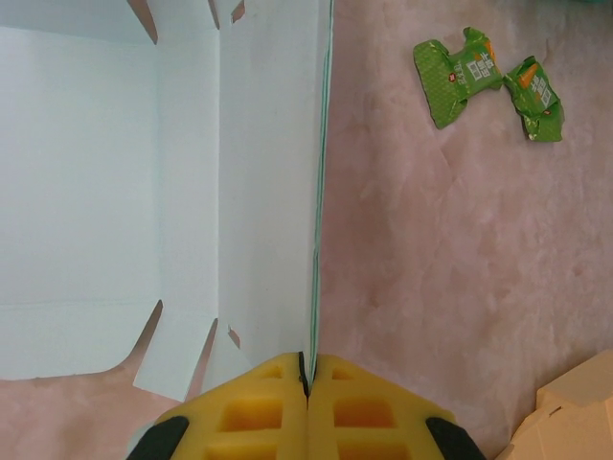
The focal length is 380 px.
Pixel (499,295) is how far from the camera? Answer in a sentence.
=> The camera is separated from pixel (499,295) by 13.8 in.
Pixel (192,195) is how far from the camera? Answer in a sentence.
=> The camera is separated from pixel (192,195) by 8.5 in.
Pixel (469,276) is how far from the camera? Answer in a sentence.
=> The camera is separated from pixel (469,276) by 13.2 in.
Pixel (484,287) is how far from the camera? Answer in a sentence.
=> The camera is separated from pixel (484,287) by 13.5 in.
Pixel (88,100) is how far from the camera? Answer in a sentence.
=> The camera is separated from pixel (88,100) by 7.8 in.
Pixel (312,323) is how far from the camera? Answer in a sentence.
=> The camera is separated from pixel (312,323) by 3.6 in.
